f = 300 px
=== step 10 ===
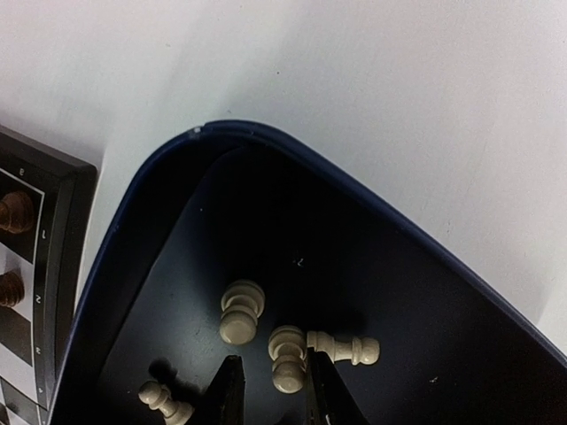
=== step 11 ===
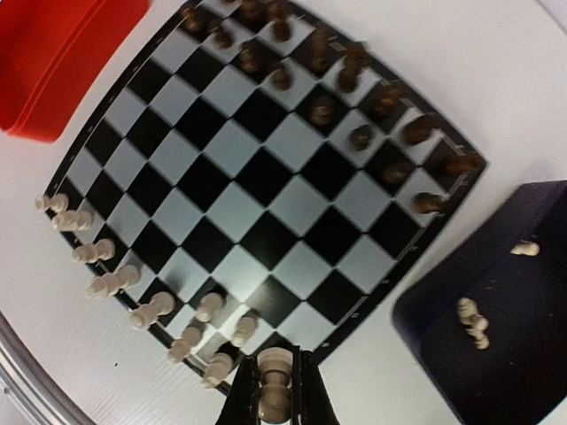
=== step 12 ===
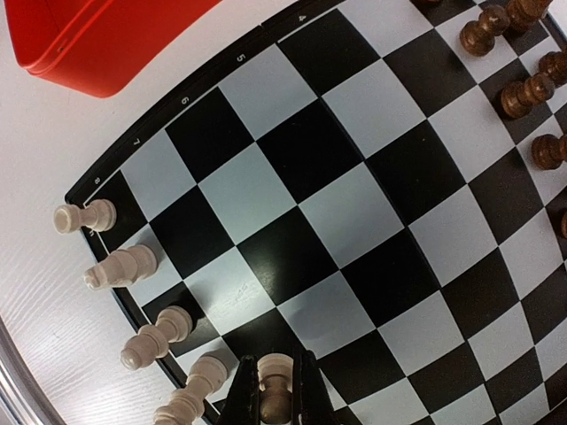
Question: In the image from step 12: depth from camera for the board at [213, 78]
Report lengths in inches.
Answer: Approximately 4.9 inches

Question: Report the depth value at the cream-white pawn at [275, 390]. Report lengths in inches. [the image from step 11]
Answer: Approximately 3.4 inches

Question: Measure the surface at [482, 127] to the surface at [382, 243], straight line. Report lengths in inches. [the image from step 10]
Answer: Approximately 2.6 inches

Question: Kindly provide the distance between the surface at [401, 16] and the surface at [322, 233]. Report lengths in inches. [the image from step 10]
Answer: Approximately 3.7 inches

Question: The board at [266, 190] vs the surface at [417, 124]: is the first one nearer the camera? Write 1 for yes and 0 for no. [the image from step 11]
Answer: 0

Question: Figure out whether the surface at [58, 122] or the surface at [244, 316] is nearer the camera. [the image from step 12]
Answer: The surface at [244, 316]

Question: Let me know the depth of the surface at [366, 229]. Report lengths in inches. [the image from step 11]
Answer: Approximately 8.2 inches

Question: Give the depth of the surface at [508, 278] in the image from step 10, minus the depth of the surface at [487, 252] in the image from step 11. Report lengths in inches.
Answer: -2.4 inches

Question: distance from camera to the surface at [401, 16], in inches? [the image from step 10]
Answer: Approximately 3.8 inches

